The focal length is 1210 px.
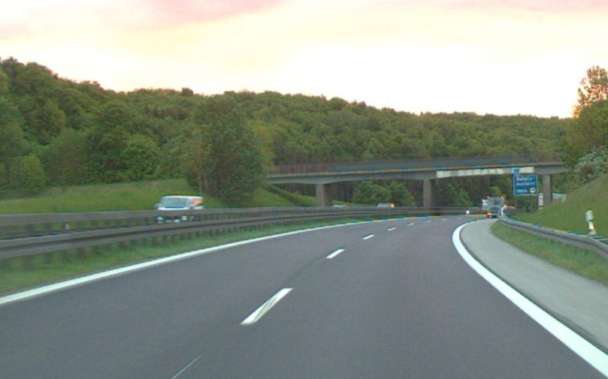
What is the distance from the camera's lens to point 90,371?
10938mm

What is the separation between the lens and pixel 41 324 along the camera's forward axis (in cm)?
1496

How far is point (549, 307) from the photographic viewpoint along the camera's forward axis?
17.5 m

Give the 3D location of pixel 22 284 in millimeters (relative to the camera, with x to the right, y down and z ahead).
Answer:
(-4634, 1500, 20581)

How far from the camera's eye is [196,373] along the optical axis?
10.8m

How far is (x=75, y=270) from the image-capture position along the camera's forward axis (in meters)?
24.3

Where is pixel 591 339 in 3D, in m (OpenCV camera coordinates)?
(3.27, 1.63, 13.58)

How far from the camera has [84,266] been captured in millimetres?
24762

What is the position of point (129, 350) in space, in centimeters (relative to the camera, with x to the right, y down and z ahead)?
(-177, 156, 1253)

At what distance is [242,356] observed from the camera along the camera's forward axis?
480 inches

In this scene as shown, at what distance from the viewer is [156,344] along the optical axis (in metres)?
13.1

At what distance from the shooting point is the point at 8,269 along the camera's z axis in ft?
73.1
